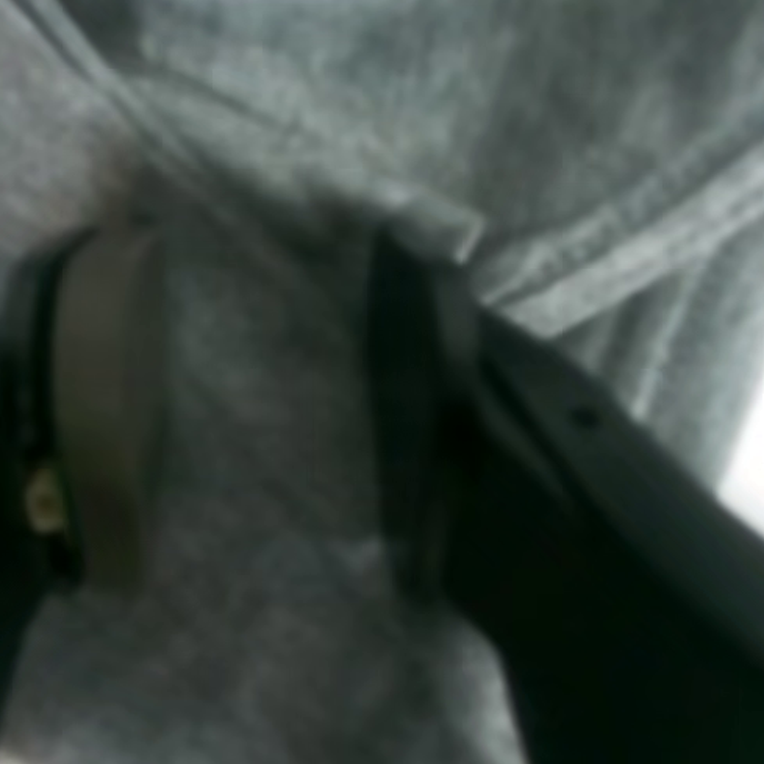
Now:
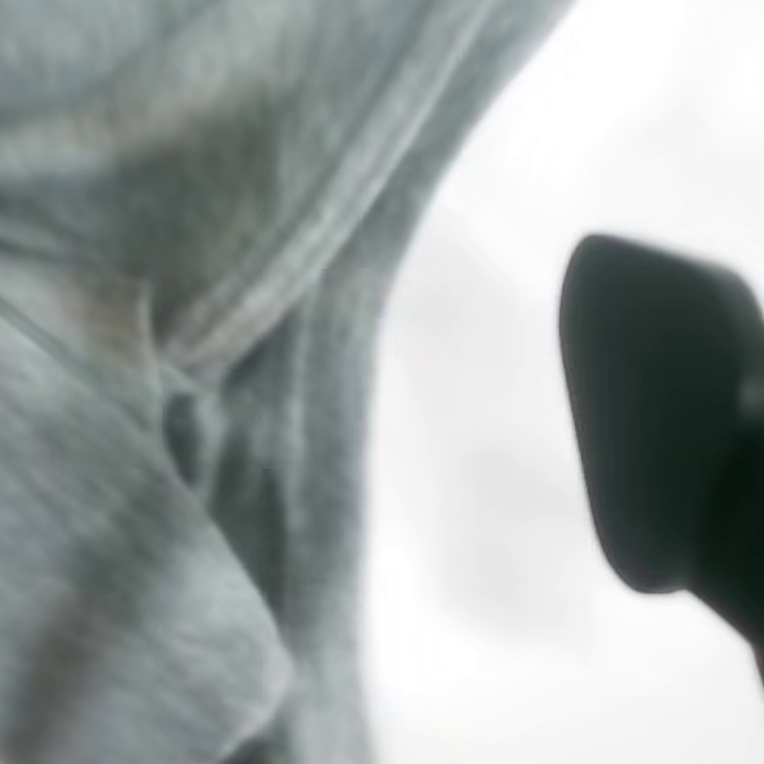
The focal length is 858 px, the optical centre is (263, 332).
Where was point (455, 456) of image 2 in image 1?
out of view
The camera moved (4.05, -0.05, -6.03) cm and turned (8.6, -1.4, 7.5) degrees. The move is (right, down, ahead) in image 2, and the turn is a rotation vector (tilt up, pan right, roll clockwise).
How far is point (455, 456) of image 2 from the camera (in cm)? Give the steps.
Match in image 1: out of view, so can't triangulate
Depth ≈ 18.0 cm
